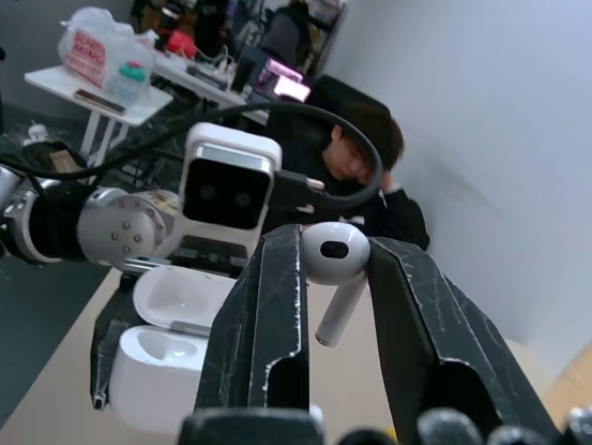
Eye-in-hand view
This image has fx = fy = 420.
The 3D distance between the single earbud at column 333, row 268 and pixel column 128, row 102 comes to 155 centimeters.
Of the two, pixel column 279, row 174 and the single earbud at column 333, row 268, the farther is pixel column 279, row 174.
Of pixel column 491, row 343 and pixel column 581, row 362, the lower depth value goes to pixel column 491, row 343.
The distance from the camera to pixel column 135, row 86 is 145 centimeters.
